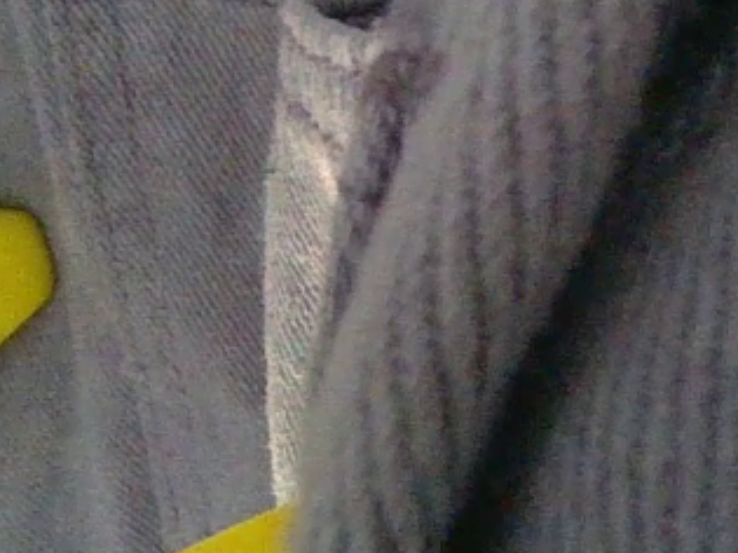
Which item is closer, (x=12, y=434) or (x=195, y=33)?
(x=195, y=33)

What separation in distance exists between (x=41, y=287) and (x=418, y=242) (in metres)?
0.122

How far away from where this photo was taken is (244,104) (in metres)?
0.139

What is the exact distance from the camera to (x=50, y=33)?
14.6cm

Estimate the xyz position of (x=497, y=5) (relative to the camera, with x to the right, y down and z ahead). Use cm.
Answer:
(0.9, -1.8, 6.0)

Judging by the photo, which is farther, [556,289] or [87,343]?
[87,343]

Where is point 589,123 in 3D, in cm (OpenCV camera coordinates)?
(1.4, -1.0, 5.9)

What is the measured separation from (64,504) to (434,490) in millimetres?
141

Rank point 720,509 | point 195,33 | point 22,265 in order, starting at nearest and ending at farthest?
point 720,509 → point 195,33 → point 22,265

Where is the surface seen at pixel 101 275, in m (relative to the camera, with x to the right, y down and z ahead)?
(-0.044, -0.001, 0.161)

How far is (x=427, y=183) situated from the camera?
0.061 metres

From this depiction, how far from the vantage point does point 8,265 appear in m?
0.161

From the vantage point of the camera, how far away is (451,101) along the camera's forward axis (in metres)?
0.061

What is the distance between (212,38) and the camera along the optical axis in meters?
0.138

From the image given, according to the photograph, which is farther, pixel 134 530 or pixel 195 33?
pixel 134 530

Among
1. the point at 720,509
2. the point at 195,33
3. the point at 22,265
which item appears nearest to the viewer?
the point at 720,509

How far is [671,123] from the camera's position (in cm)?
6.3

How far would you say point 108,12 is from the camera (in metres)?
0.144

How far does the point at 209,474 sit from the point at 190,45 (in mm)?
73

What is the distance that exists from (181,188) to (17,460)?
7.2cm

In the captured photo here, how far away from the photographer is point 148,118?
0.146 metres

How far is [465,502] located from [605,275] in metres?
0.018

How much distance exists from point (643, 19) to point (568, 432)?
28 millimetres
